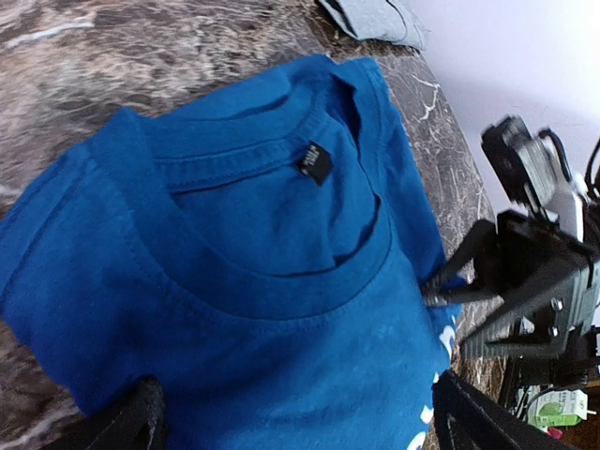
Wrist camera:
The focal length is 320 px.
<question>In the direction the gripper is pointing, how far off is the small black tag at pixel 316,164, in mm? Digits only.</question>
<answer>91</answer>
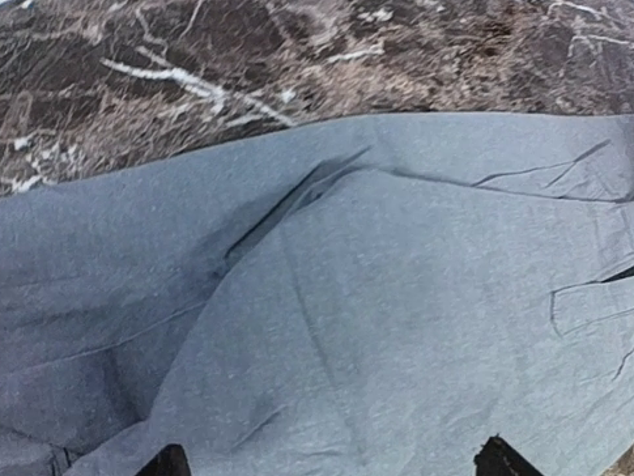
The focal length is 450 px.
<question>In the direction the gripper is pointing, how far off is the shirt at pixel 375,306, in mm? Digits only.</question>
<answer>124</answer>
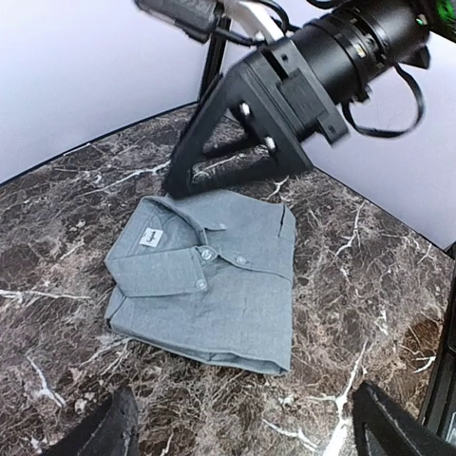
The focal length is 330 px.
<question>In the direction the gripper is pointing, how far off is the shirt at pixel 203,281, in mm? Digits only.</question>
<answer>248</answer>
